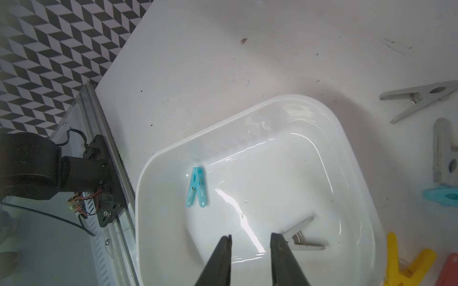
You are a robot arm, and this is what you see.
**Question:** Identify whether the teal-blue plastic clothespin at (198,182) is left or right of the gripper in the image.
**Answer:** left

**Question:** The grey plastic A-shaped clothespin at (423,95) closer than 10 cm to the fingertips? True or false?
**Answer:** false

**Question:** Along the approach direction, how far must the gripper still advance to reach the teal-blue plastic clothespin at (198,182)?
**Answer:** 5.0 in

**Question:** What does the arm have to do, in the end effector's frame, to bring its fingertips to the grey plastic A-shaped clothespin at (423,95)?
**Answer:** 7.0 in to the right / 2.4 in up / 4.0 in forward

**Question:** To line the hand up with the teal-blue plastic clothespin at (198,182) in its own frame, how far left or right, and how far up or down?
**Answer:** 2.4 in to the left / 2.3 in down

